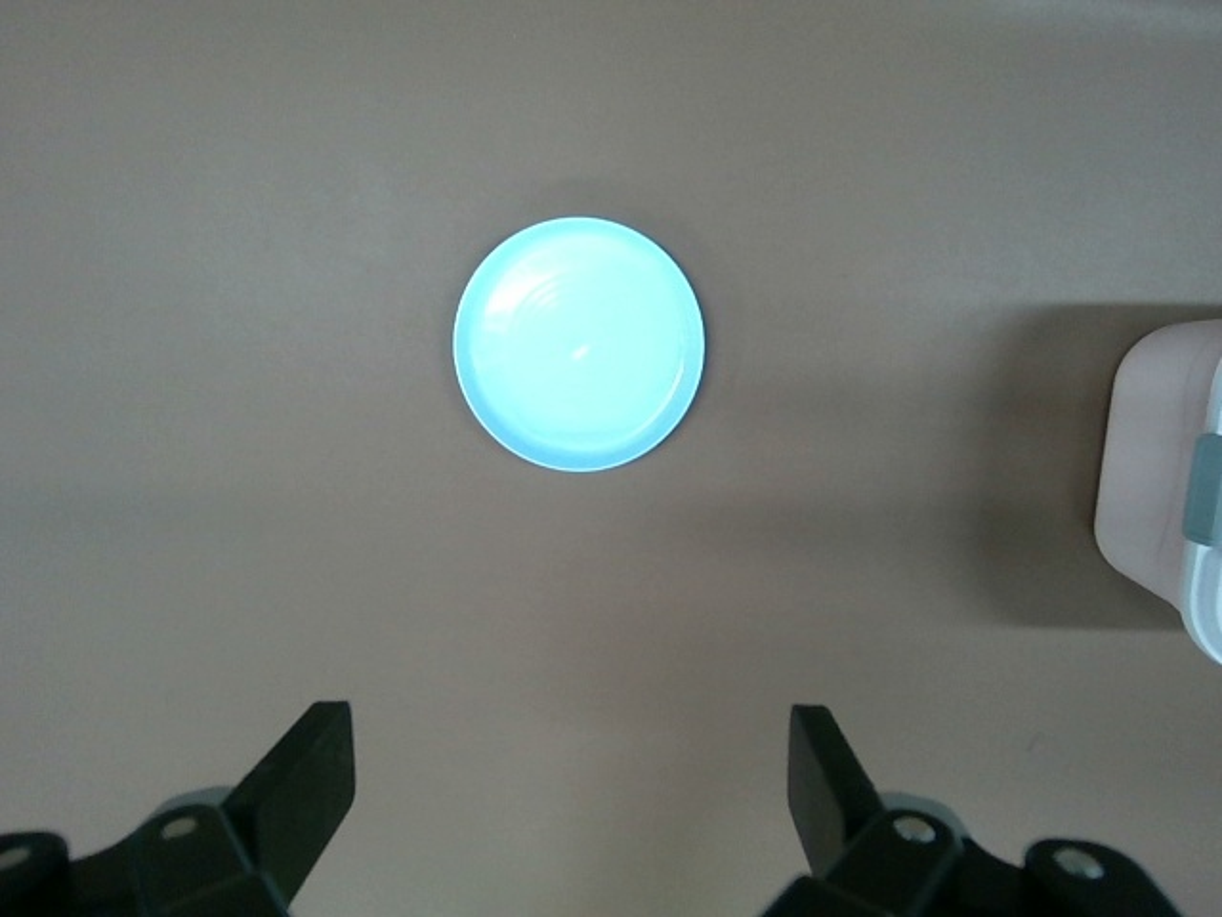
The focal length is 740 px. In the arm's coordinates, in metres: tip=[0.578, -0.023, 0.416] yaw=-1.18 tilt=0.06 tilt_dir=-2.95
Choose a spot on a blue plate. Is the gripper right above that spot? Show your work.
Blue plate: at (579, 344)
Going straight down, the gripper lands at: (610, 470)
Gap right in the image ≈ -0.022 m
Gap up in the image ≈ 0.094 m
Image right, in the arm's axes = (cos(yaw), sin(yaw)) = (cos(-1.18), sin(-1.18)) = (0.381, -0.925)
Image up, in the arm's axes = (-sin(yaw), cos(yaw)) = (0.925, 0.381)
Move = gap right * image right + gap up * image up = -0.022 * (0.381, -0.925) + 0.094 * (0.925, 0.381) = (0.079, 0.056) m
Target = tip + move = (0.578, -0.023) + (0.079, 0.056) = (0.657, 0.033) m
Length of the move = sqrt(0.079^2 + 0.056^2) = 0.097 m
Lined up (within 0.02 m)? 0.097 >= 0.02, so no
